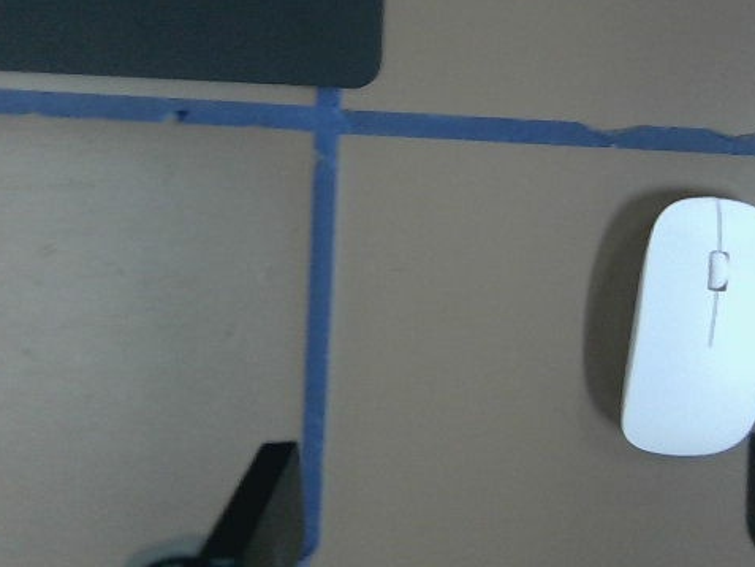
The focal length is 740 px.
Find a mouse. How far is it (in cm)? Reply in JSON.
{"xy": [709, 289], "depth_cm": 28.4}
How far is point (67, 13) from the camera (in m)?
0.278
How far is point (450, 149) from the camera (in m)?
0.294
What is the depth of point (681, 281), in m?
0.283
